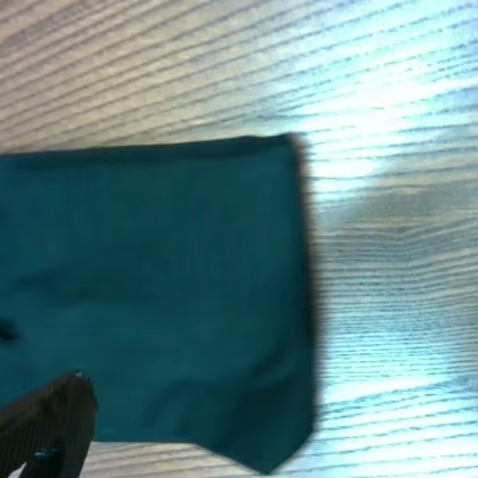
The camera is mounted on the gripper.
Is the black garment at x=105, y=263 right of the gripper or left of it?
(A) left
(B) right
A
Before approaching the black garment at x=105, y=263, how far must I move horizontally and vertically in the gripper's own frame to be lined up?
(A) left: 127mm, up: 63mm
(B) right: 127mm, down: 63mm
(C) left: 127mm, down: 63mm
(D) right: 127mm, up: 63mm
C
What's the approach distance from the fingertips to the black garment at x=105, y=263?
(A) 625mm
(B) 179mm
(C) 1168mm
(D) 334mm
B
